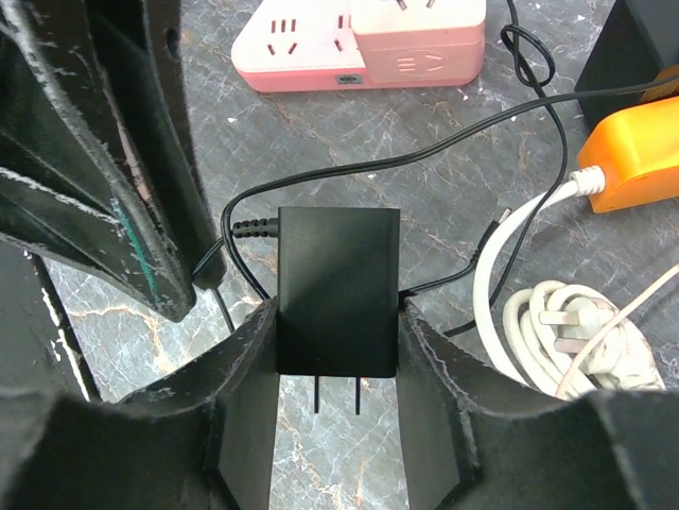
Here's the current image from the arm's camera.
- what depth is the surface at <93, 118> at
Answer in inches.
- 4.5 inches
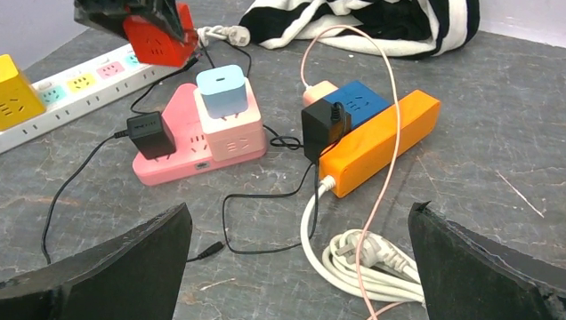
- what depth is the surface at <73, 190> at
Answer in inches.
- 18.0 inches
